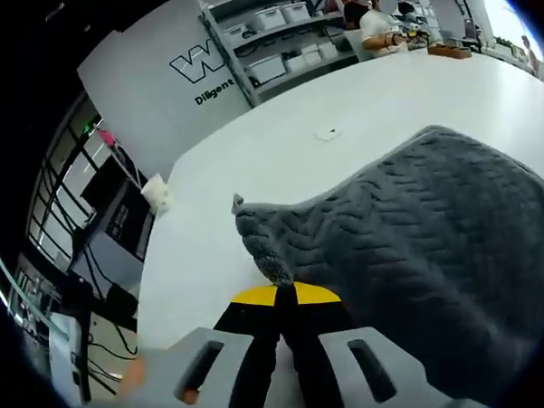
What distance is the paper cup @ (157,193) from the camera at, in inches?
16.6 inches.

For this image, is the grey knit towel @ (424,245) less than 2 inches away from the camera?
No.

How far is the surface at (371,293) from me, looking through this camera, in inches?
4.2 inches.

the depth at the surface at (280,115), in inches?
22.2 inches.

